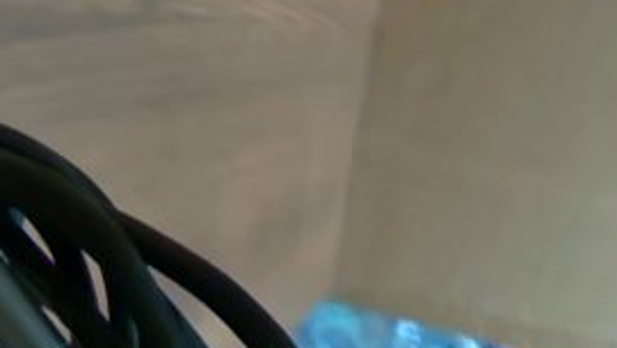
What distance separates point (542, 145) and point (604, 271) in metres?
0.18

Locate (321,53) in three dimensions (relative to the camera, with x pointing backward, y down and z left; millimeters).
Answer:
(-762, -119, -14)

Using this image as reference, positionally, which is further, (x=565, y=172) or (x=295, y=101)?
(x=565, y=172)

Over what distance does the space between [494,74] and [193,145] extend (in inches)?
19.26

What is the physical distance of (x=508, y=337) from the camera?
96.1 cm

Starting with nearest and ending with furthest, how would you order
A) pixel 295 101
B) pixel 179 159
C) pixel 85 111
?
1. pixel 85 111
2. pixel 179 159
3. pixel 295 101

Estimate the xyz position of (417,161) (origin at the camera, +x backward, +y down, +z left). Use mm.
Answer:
(-957, -15, -141)

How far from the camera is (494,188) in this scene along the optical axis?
0.93 meters

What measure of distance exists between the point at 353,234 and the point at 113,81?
2.012 ft

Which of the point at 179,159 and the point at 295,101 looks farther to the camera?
the point at 295,101

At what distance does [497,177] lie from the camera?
0.93 metres

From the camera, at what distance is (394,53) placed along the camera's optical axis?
942 millimetres

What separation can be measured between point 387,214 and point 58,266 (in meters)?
0.88

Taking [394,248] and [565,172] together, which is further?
[394,248]

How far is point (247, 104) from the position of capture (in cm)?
62.0

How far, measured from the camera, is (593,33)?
2.834 ft

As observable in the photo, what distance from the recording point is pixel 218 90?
1.838ft

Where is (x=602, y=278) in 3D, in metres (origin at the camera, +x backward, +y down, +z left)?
(-0.907, 0.131, -0.370)

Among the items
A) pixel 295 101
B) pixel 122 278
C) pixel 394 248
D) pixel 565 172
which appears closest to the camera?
pixel 122 278

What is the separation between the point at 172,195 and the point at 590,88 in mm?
565

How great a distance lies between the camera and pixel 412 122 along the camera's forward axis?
3.118 feet

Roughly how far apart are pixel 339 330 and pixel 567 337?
0.32 metres

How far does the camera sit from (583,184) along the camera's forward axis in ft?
2.94
